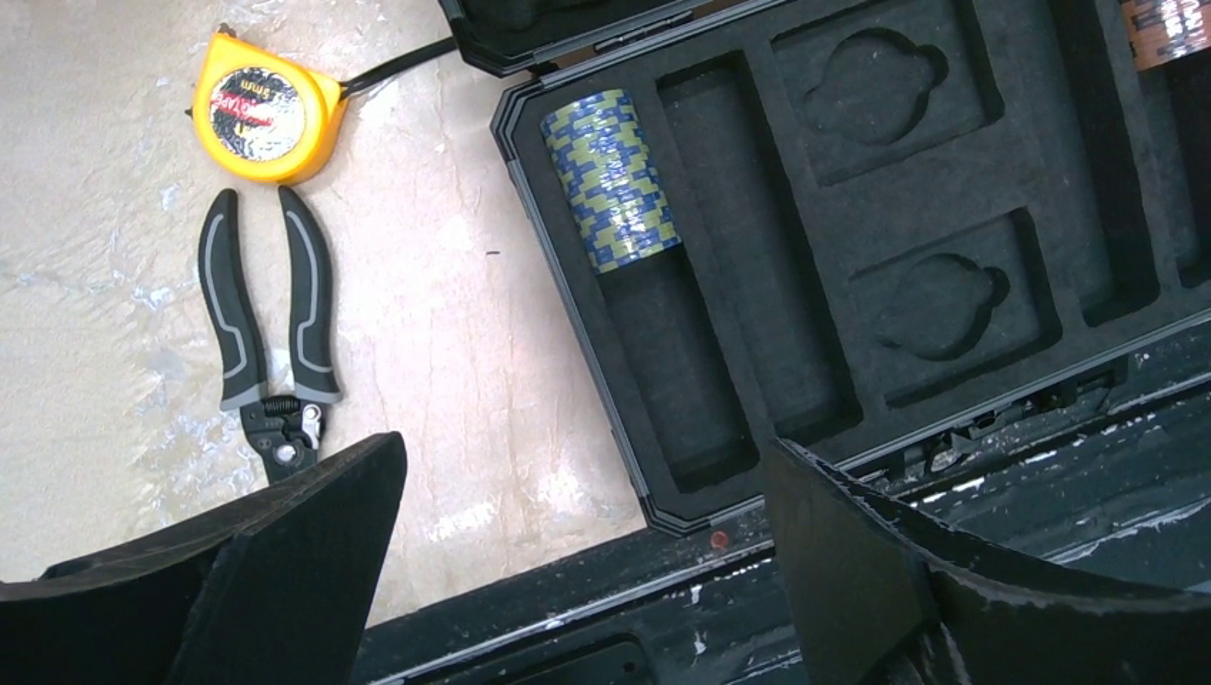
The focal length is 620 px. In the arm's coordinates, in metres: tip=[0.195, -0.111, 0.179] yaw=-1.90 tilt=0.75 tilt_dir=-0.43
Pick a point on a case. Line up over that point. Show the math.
Case: at (936, 170)
Spot straight below the gripper: (568, 361)
Error right in the picture ~ 0.162 m
Error up in the picture ~ 0.091 m
Picture right, in the arm's axes = (cos(yaw), sin(yaw)) = (cos(-1.90), sin(-1.90)) = (-0.323, -0.946)
Picture up, in the arm's axes = (-sin(yaw), cos(yaw)) = (0.946, -0.323)
Move = error right * picture right + error up * picture up = 0.162 * (-0.323, -0.946) + 0.091 * (0.946, -0.323) = (0.034, -0.183) m
Target = tip + move = (0.195, -0.111) + (0.034, -0.183) = (0.229, -0.294) m
Length of the move = sqrt(0.034**2 + (-0.183)**2) = 0.186 m
Lined up already (within 0.02 m)? 0.186 >= 0.02, so no
